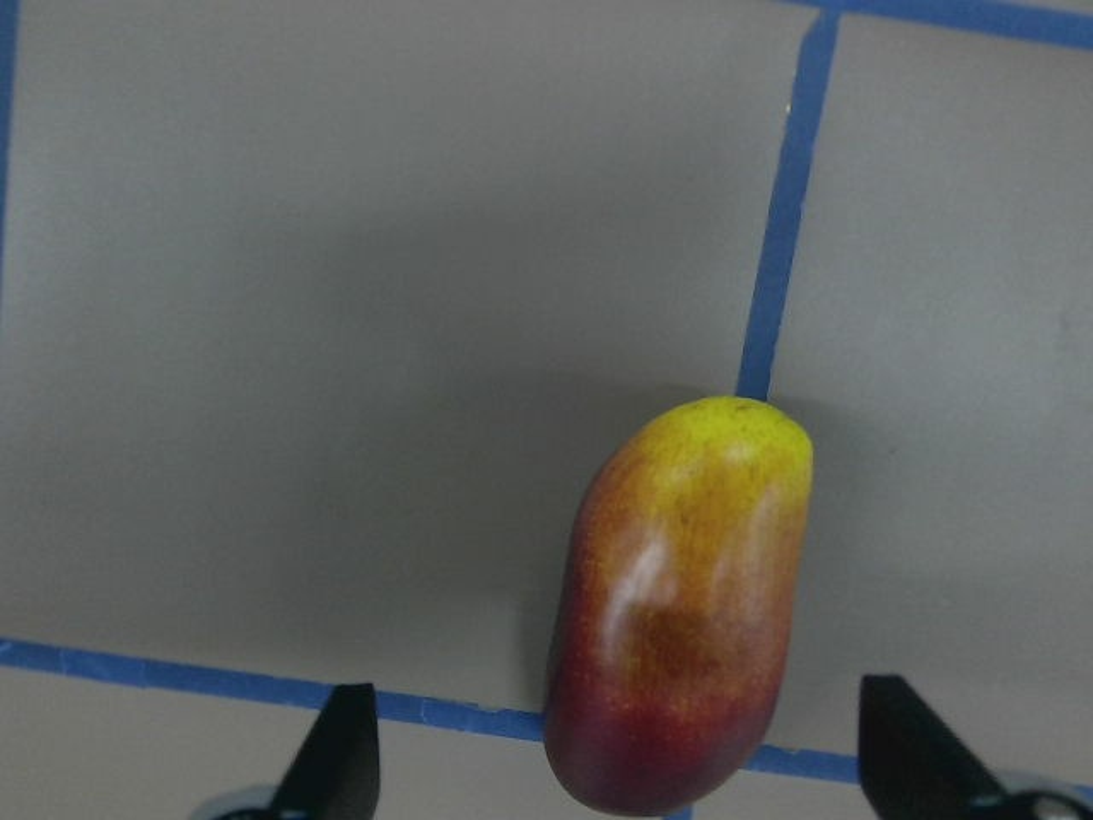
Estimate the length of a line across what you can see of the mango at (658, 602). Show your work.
Actual size ≈ 6.0 cm
Edges: (562, 586), (790, 624)
Size in pixels = √((790 - 562)² + (624 - 586)²) = 231 px
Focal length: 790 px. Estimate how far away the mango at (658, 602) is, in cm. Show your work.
Depth = focal length × actual size / size in pixels = 790 × 6.0 / 231 = 20.5 cm
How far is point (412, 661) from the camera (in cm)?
25.4
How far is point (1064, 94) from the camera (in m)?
0.23
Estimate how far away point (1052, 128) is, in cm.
23.0
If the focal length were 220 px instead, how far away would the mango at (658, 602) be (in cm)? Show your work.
Depth = focal length × actual size / size in pixels = 220 × 6.0 / 231 = 5.7 cm
